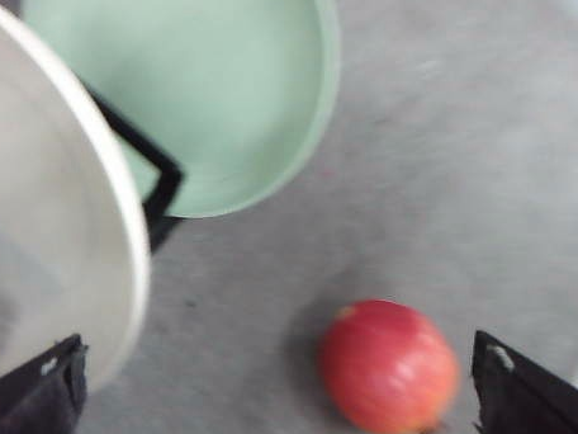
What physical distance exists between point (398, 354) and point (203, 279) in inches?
5.54

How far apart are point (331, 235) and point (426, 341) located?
0.13 meters

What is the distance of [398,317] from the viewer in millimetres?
360

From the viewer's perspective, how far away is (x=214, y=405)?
0.36 meters

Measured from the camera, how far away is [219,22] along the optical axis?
0.36 m

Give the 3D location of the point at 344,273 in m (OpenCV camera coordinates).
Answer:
(0.042, 0.043, 0.439)

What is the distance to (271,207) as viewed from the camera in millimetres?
444

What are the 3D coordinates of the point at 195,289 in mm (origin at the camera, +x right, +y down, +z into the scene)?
(-64, 50, 392)

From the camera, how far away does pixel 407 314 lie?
365 millimetres

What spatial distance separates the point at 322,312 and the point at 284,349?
0.136 feet

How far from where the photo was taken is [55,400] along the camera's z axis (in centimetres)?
10.9

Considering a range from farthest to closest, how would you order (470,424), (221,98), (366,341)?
1. (470,424)
2. (221,98)
3. (366,341)

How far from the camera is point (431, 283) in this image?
46.2 cm

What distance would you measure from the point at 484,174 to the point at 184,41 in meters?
0.31

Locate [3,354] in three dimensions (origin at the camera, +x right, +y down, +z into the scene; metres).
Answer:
(-0.150, 0.072, 0.302)

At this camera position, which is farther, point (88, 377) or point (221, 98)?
point (221, 98)

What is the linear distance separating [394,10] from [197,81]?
31.1 centimetres

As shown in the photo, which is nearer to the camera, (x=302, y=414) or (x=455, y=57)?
(x=302, y=414)

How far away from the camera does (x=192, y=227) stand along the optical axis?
16.27 inches

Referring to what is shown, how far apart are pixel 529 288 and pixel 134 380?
1.091 ft

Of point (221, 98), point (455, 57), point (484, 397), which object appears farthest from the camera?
point (455, 57)

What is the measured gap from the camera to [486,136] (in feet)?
1.85

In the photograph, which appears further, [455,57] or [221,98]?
[455,57]
